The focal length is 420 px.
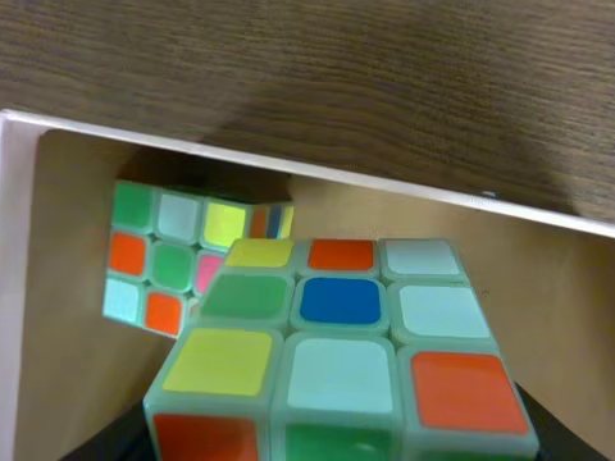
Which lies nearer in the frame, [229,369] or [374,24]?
[229,369]

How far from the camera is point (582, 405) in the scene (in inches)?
7.20

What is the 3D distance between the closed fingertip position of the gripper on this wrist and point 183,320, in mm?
82

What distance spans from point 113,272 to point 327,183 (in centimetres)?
10.0

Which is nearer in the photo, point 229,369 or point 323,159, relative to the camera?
point 229,369

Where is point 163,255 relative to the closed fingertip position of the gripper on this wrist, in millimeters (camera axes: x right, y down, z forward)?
(-57, -25, 64)

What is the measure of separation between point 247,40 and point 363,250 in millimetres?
147

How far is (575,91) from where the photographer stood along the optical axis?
0.169 meters

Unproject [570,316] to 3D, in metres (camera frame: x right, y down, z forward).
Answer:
(0.118, 0.039, 0.180)

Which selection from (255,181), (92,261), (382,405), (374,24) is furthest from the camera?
(255,181)

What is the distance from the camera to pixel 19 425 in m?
0.144

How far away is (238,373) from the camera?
6.9cm

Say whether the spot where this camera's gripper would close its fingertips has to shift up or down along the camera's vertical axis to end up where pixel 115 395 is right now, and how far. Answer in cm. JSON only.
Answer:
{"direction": "down", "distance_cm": 4.2}

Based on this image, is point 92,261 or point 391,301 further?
point 92,261

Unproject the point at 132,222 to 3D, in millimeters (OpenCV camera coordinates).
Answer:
(-66, -3, 160)

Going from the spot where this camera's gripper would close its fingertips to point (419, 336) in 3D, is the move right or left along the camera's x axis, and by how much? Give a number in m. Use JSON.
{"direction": "right", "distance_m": 0.017}

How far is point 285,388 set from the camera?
6.5cm

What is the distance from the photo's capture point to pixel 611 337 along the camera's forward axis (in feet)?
0.580

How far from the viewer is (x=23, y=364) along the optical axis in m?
0.140

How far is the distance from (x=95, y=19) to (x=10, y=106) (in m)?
0.072

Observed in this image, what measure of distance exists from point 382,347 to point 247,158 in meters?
0.053

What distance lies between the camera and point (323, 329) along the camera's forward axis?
7.7 centimetres

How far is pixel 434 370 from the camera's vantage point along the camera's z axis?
67 millimetres

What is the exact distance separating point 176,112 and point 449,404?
0.197 m

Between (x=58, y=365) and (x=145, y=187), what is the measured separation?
0.239ft

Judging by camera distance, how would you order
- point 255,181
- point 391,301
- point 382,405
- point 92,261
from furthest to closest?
1. point 255,181
2. point 92,261
3. point 391,301
4. point 382,405

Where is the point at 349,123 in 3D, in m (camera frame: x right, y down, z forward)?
(0.020, -0.050, 0.194)
